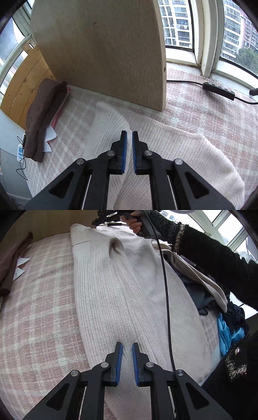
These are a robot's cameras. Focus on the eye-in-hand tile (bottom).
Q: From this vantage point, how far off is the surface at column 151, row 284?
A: 19 cm
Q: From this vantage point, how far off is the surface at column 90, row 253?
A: 16 cm
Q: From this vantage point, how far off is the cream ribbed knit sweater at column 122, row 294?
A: 14 cm
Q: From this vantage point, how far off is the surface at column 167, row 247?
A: 25 cm
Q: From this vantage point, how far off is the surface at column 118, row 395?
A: 9 cm
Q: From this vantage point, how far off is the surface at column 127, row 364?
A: 11 cm
